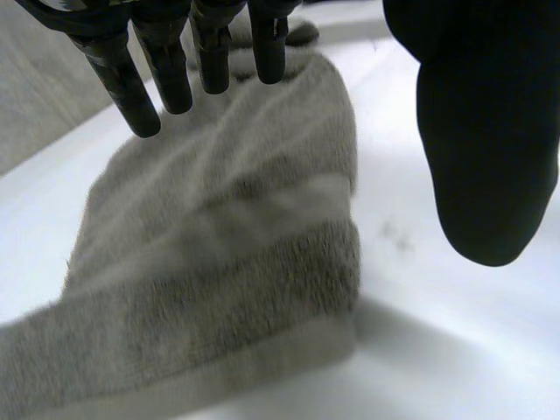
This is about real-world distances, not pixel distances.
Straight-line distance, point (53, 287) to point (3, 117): 44.1cm.
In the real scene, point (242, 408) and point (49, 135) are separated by 63.4cm, point to point.
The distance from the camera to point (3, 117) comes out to 56.7cm.
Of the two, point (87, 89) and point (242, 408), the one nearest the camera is point (242, 408).
